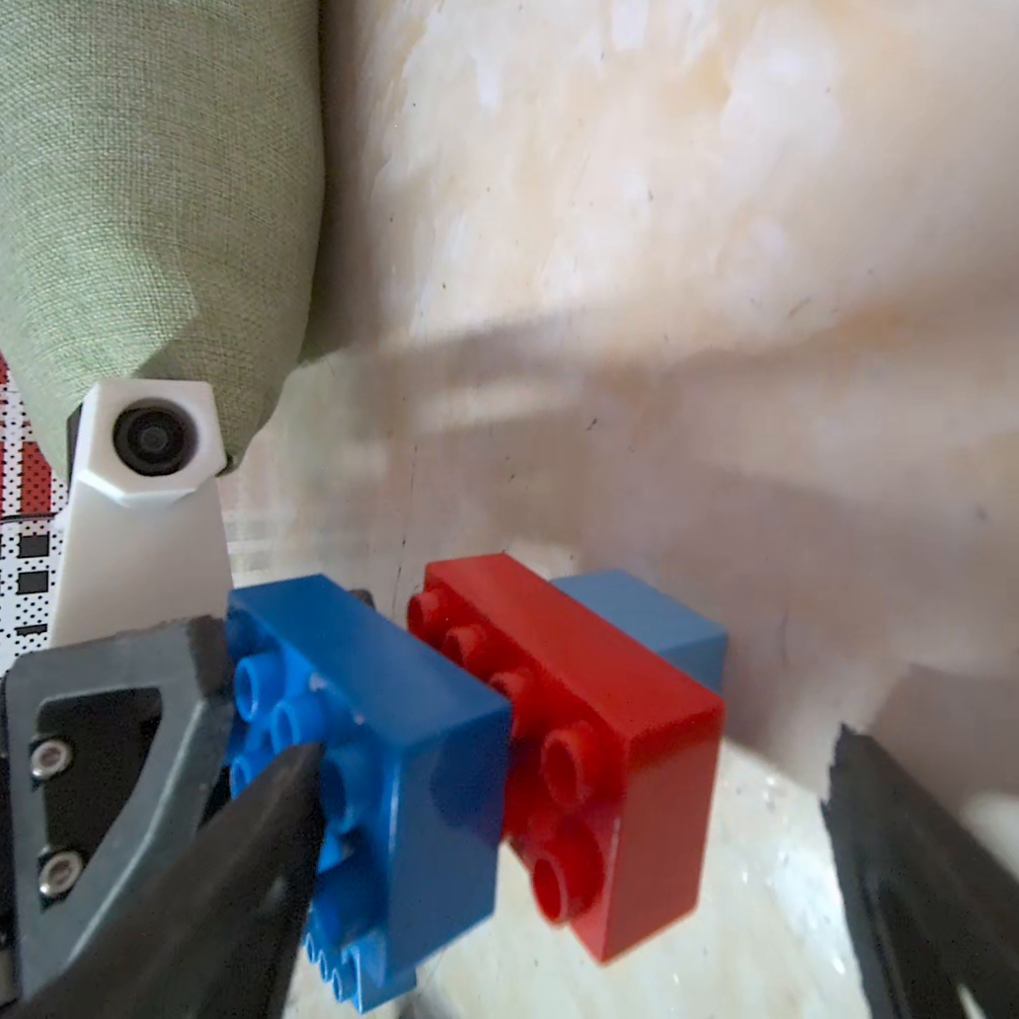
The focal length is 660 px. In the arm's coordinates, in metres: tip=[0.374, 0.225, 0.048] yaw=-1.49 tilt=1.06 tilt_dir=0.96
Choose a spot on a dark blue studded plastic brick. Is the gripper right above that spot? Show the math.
Dark blue studded plastic brick: pixel (373, 737)
Where the gripper would land: (574, 795)
Error right in the picture ≈ -0.003 m
Error up in the picture ≈ 0.011 m
Picture right, in the arm's axes = (cos(yaw), sin(yaw)) = (cos(-1.49), sin(-1.49)) = (0.081, -0.997)
Picture up, in the arm's axes = (-sin(yaw), cos(yaw)) = (0.997, 0.081)
Move = error right × picture right + error up × picture up = -0.003 × (0.081, -0.997) + 0.011 × (0.997, 0.081) = (0.011, 0.004) m
Goal = tip + move = (0.374, 0.225) + (0.011, 0.004) = (0.385, 0.229) m
Length of the move = √(0.011² + 0.004²) = 0.012 m
Lined up (within 0.02 m)? 0.012 < 0.02, so yes
